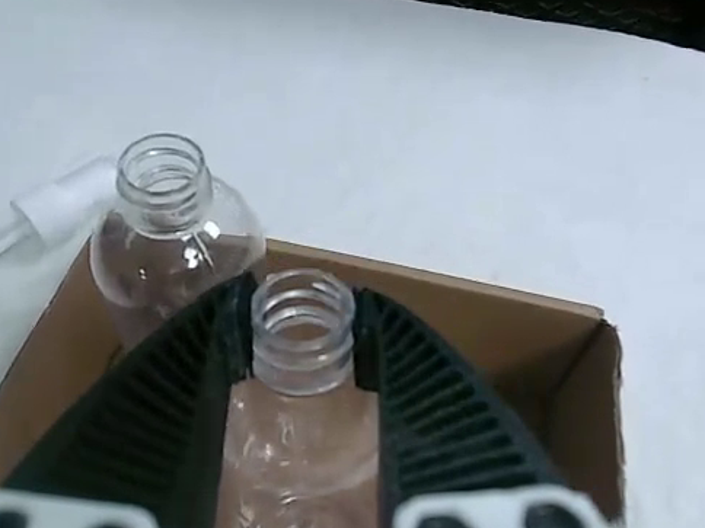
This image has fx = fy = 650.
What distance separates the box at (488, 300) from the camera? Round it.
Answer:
It's roughly 20 cm from the lens.
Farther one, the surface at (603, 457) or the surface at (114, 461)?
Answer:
It's the surface at (603, 457).
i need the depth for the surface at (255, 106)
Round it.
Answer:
I'd say 35 cm.
